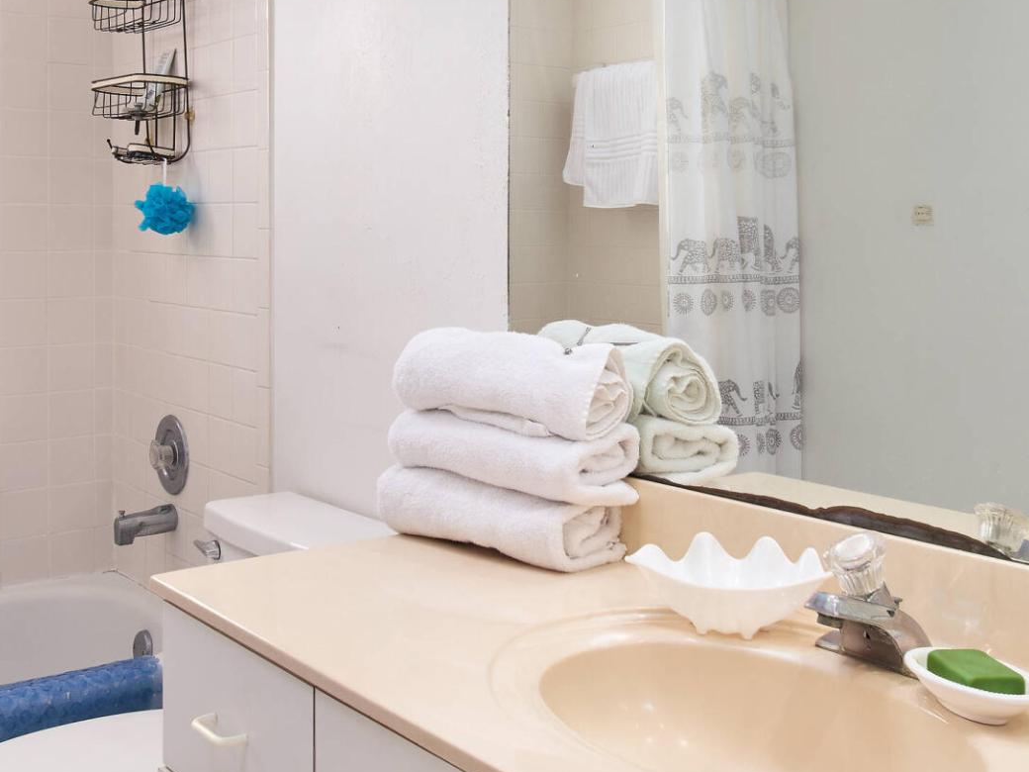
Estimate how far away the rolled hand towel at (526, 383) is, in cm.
175.8
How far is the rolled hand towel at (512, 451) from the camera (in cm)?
165.5
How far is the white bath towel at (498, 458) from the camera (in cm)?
165.5
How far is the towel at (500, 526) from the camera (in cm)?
176.8
